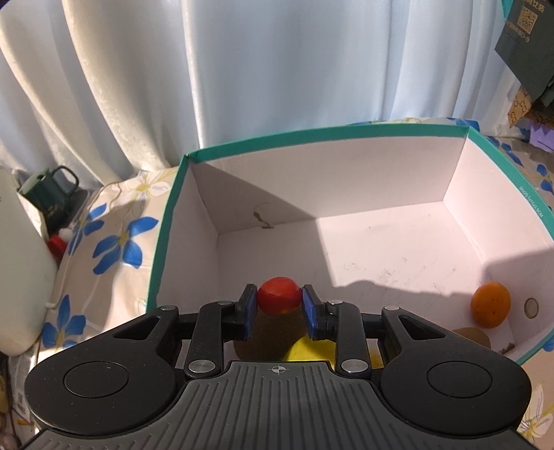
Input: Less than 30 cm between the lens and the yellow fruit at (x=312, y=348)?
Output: Yes
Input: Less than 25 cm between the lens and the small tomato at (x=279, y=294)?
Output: Yes
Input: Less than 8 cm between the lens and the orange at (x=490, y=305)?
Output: No
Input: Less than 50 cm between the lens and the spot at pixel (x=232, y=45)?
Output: Yes
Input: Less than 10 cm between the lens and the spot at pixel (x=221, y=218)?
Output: No
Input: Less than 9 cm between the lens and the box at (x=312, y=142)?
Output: No
